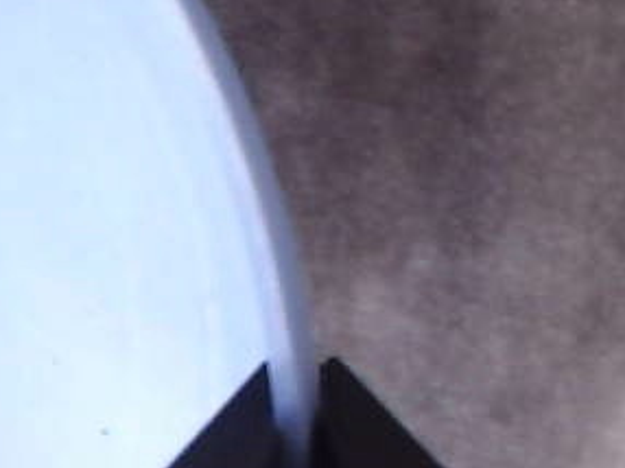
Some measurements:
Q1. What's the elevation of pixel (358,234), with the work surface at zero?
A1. roughly 0.000 m

